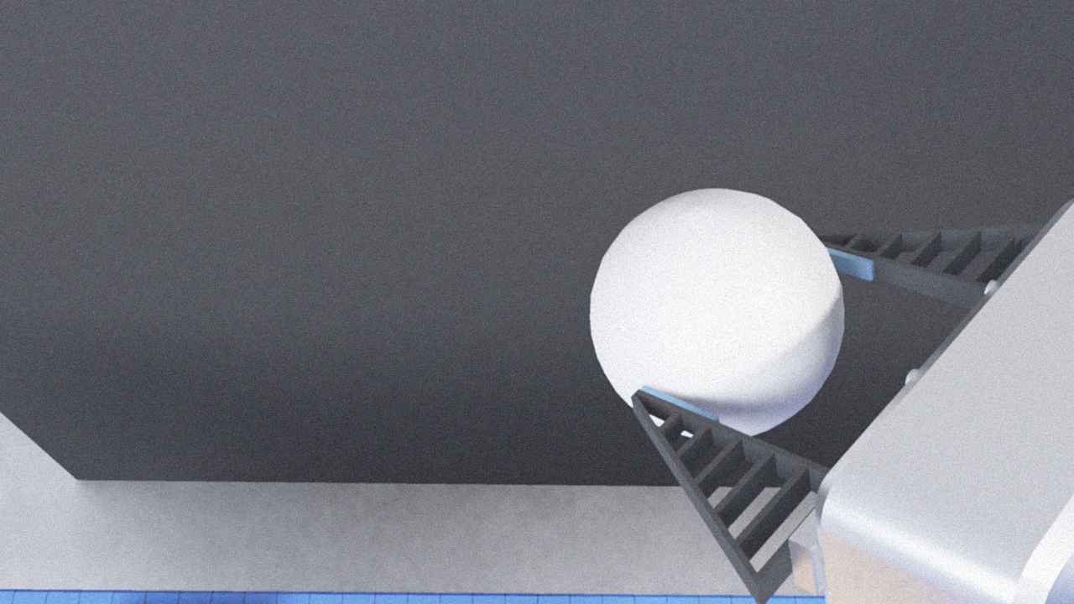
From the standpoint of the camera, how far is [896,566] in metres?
0.20

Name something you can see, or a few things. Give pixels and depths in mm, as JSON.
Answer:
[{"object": "ball", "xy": [719, 308], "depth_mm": 260}]

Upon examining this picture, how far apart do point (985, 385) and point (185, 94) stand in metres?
0.49

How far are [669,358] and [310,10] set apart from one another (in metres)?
0.34

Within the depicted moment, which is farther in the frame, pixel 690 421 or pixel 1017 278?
pixel 690 421

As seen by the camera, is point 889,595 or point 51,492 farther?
point 51,492

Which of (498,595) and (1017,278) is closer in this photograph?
(1017,278)

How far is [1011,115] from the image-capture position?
0.61m

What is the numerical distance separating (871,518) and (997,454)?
0.03m

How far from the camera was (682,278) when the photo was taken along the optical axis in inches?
10.36

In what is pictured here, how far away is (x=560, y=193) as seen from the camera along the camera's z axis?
0.68 metres

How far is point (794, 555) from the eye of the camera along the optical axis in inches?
8.71

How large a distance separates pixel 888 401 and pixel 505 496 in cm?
43.3

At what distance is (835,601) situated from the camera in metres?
0.22

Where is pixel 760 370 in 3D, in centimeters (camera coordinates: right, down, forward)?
(5.4, 1.6, 26.3)

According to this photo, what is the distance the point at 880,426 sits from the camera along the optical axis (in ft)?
0.69

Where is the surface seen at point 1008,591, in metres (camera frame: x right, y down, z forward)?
(0.078, 0.048, 0.181)

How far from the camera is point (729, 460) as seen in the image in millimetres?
248
